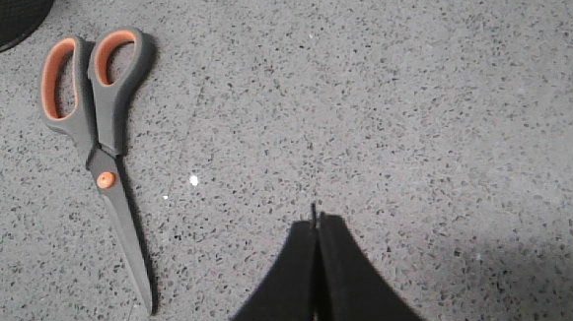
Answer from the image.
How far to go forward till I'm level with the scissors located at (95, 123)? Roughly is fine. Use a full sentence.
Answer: Measured along the approach axis, the fingertips are short of the scissors located at (95, 123) by 0.18 m.
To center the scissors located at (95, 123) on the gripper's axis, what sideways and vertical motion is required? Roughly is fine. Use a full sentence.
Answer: The sideways and vertical offset from the gripper's axis to the scissors located at (95, 123) is 0.13 m to the left and 0.03 m down.
